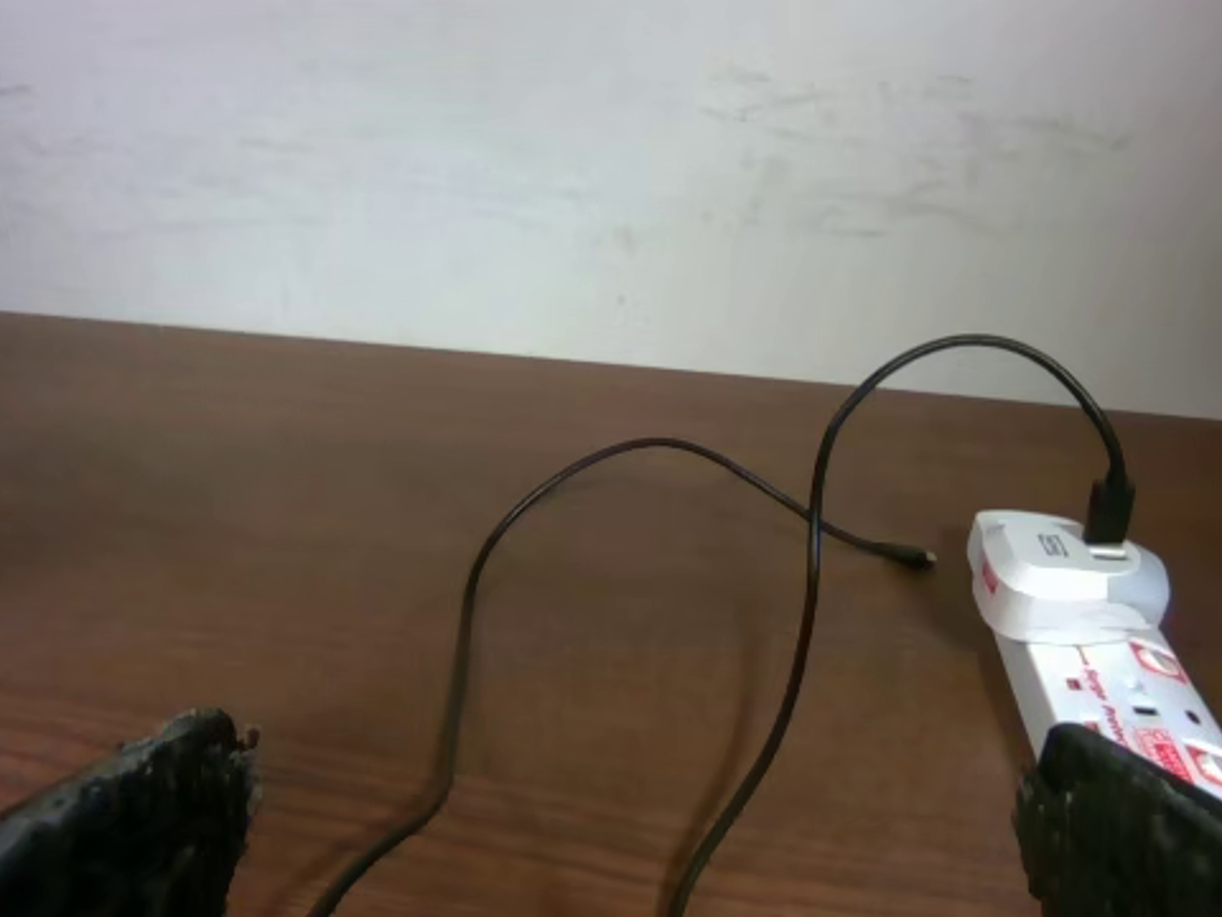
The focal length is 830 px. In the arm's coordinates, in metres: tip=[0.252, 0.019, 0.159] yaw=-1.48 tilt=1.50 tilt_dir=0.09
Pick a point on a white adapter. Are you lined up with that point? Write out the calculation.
White adapter: pixel (1073, 597)
Spot straight below the gripper: below the image
Offset right in the image ≈ 0.175 m
Offset up in the image ≈ 0.198 m
Image right, in the arm's axes = (cos(yaw), sin(yaw)) = (cos(-1.48), sin(-1.48)) = (0.091, -0.996)
Image up, in the arm's axes = (-sin(yaw), cos(yaw)) = (0.996, 0.091)
Move = offset right · image right + offset up · image up = 0.175 · (0.091, -0.996) + 0.198 · (0.996, 0.091) = (0.213, -0.156) m
Goal = tip + move = (0.252, 0.019) + (0.213, -0.156) = (0.465, -0.137) m
Length of the move = √(0.213² + (-0.156)²) = 0.264 m
Lined up (within 0.02 m)? 0.264 ≥ 0.02, so no
